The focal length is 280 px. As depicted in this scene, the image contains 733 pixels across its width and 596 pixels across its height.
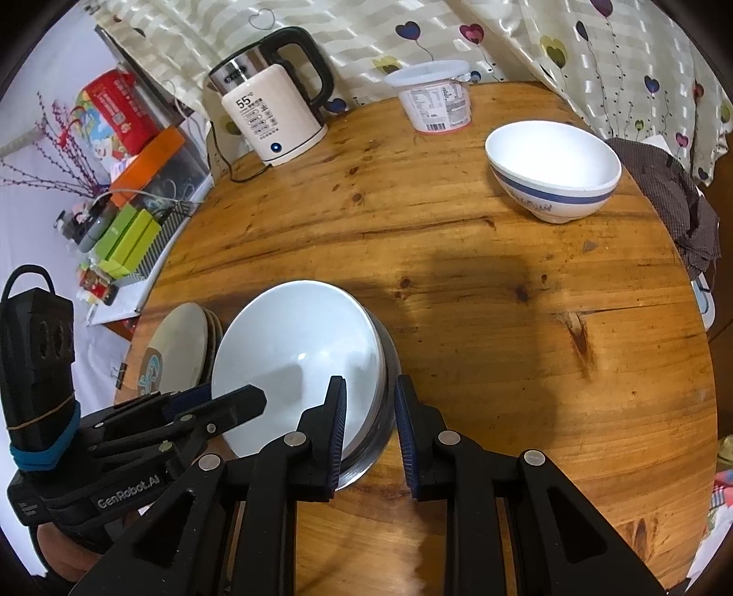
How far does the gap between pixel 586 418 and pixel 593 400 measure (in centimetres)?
1.2

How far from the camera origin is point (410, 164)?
0.984ft

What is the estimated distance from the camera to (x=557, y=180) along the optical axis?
0.603 ft

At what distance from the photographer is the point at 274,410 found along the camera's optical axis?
17.0 centimetres

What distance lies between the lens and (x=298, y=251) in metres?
0.293

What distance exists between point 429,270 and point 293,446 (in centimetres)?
17.5

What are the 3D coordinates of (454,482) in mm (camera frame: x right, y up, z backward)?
(23, -45, -61)

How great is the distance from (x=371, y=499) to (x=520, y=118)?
18.22 inches

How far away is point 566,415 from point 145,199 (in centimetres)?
87.9

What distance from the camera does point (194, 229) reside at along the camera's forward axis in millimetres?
481

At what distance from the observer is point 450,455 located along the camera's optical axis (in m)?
0.070

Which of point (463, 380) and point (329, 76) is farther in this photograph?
point (329, 76)

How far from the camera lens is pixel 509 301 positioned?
17.8cm

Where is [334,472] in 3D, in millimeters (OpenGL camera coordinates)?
(-9, -46, -71)

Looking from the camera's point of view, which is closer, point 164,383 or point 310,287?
point 310,287

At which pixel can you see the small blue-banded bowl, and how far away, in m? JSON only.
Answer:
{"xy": [552, 169], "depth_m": 0.185}

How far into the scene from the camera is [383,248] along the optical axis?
9.74 inches
